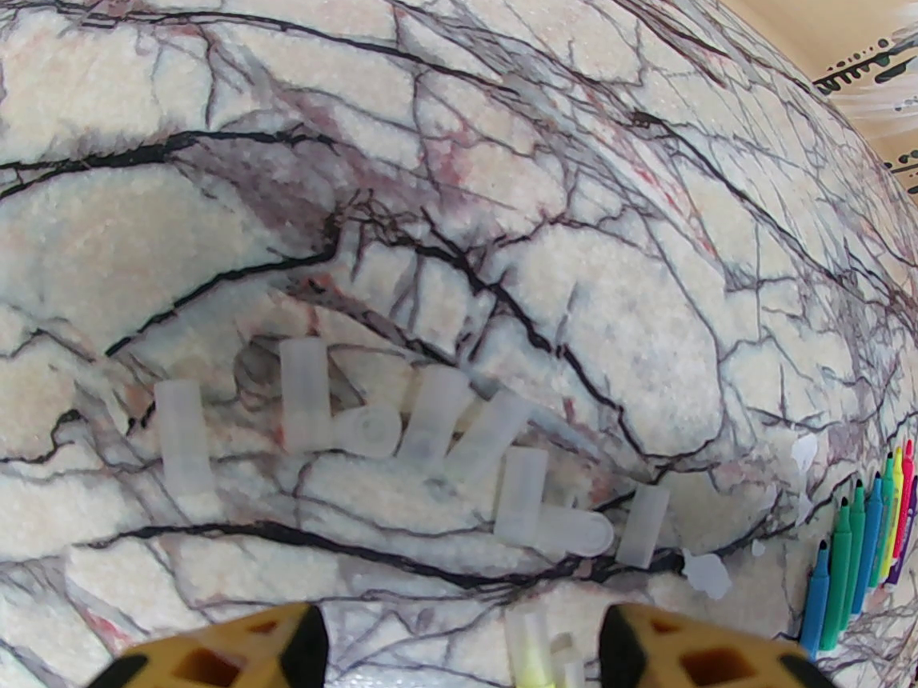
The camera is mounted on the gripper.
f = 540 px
Query: Relative position in the image: is the green pen at (841, 536) right or left of the pen cap at (528, 642)?
Result: Right
Query: As the picture shows it, must the blue pen at (873, 510) be moved right or left so that it lines up with the unmoving gripper?
Result: Left
Query: Depth from the camera, the green pen at (841, 536) as reference: is the pen cap at (528, 642) closer or farther?
Result: Closer
Query: Is the blue pen at (873, 510) at a smaller or larger distance from the camera than the pen cap at (528, 642)? Say closer or farther.
Result: Farther
